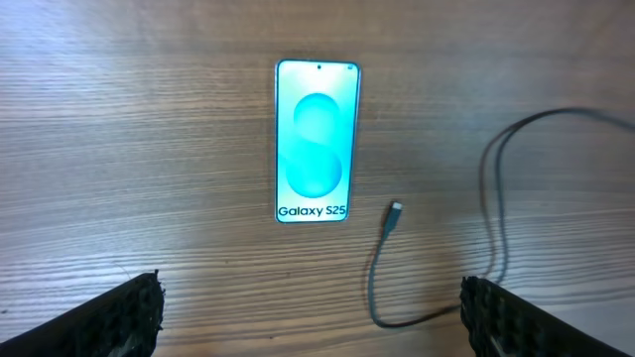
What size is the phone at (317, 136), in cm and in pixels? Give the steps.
True span ≈ 14.4 cm
Endpoints: (317, 220), (318, 61)
Span in the image = √((318 − 317)² + (220 − 61)²) = 159 px
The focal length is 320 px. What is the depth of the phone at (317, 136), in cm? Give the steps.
Distance = focal length × true span / span in the image = 320 × 14.4 / 159 = 29.0 cm
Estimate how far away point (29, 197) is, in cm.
26.5
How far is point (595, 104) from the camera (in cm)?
33.6
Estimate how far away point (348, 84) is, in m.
0.274
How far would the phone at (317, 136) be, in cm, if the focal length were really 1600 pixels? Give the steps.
Distance = focal length × true span / span in the image = 1600 × 14.4 / 159 = 144.9 cm
